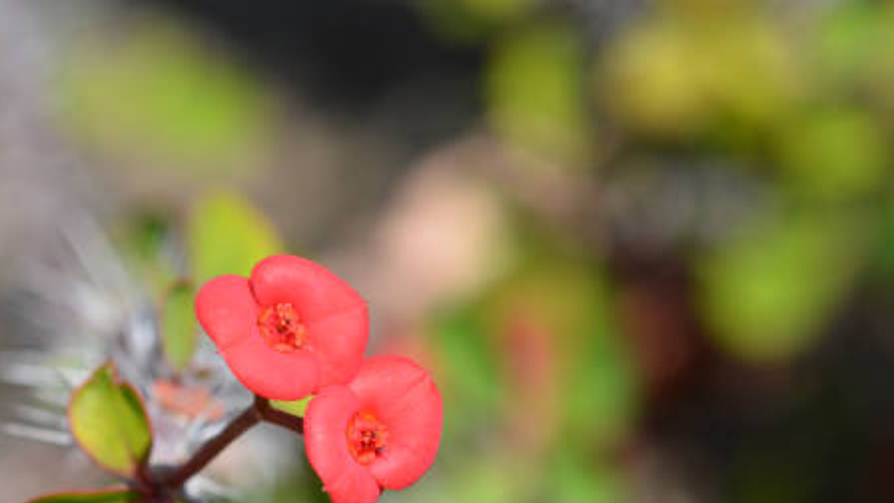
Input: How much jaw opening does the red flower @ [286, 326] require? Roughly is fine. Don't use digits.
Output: Fourteen millimetres.
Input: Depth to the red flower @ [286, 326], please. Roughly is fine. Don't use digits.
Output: One hundred thirty-eight millimetres.
